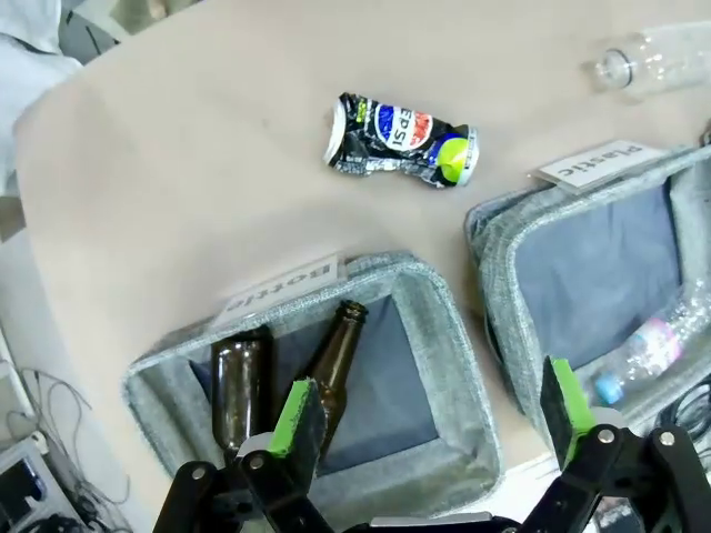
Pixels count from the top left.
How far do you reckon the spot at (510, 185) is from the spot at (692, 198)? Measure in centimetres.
22.0 centimetres.
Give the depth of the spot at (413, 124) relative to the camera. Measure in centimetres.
31.5 centimetres.
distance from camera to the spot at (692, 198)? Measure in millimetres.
320 millimetres.
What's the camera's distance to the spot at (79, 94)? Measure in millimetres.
348 millimetres.
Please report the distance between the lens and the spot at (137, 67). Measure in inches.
13.6 inches.
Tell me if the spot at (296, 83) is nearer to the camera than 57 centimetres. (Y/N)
Y.
